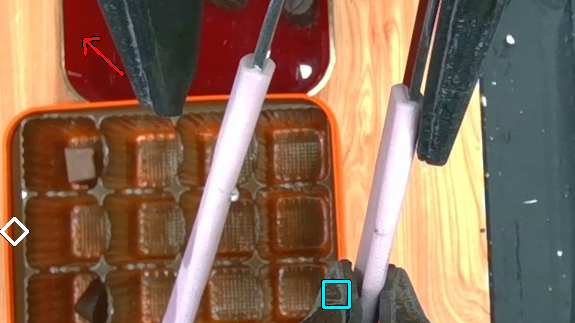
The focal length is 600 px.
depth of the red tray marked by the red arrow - 40.5 centimetres
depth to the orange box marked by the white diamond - 34.8 centimetres
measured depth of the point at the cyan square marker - 11.7 centimetres
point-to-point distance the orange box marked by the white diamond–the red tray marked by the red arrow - 13.0 centimetres
